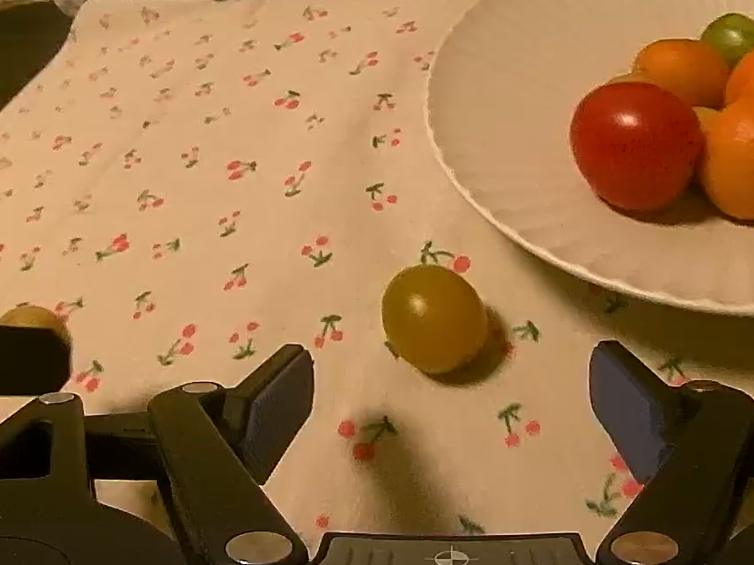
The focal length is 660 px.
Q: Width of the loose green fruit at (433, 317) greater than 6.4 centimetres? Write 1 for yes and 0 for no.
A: 0
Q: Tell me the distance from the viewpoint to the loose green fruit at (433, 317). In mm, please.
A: Around 177 millimetres
